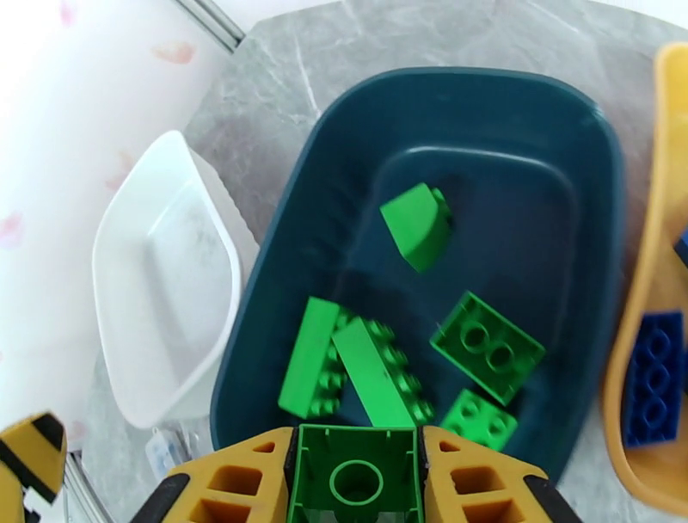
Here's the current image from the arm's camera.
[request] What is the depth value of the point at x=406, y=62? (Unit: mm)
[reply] 269 mm
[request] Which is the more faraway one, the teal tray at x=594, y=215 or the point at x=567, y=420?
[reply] The teal tray at x=594, y=215
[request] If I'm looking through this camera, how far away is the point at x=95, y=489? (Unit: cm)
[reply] 31 cm
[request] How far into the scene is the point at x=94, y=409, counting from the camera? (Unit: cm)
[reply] 34 cm
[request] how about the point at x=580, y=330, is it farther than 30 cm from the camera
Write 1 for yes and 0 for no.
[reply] 0
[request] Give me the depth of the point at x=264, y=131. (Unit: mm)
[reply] 321 mm
